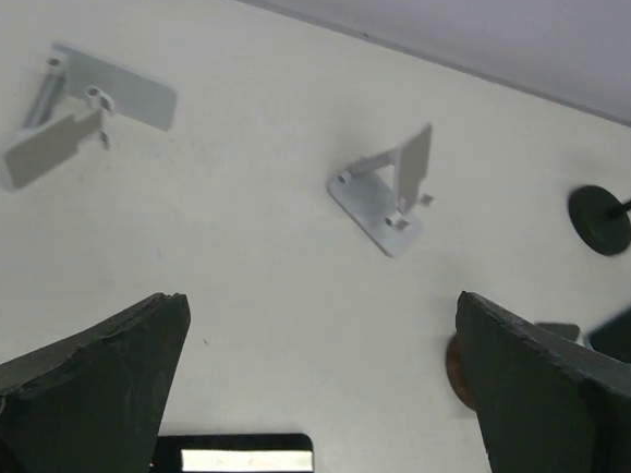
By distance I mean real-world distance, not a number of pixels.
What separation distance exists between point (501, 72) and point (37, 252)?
69.9 centimetres

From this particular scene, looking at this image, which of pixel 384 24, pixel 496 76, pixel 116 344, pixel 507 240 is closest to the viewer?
pixel 116 344

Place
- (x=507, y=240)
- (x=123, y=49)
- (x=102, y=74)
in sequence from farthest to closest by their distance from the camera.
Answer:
(x=507, y=240), (x=123, y=49), (x=102, y=74)

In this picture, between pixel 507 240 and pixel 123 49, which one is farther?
pixel 507 240

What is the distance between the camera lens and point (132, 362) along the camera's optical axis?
0.105 metres

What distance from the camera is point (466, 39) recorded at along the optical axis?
2.272 ft

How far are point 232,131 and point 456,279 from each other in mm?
300

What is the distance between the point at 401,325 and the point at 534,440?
0.411m

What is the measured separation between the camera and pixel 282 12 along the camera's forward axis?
24.37 inches

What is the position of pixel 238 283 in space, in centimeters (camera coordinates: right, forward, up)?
(-7.2, 44.4, -4.4)

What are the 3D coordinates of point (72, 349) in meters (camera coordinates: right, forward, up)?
(-0.047, 0.091, -0.022)

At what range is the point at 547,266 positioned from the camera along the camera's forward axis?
60.6cm

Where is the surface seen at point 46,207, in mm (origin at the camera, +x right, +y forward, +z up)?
(-231, 408, 25)

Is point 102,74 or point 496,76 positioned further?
point 496,76

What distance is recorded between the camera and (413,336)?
0.492 m

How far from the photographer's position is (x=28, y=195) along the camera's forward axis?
407mm

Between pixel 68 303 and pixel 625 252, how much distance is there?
0.714 metres

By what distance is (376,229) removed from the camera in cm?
52.2

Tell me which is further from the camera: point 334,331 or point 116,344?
point 334,331

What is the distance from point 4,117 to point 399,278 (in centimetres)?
41.1

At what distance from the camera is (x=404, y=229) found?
53.7 centimetres

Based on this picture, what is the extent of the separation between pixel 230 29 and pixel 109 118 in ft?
0.639

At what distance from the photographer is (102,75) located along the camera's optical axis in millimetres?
414
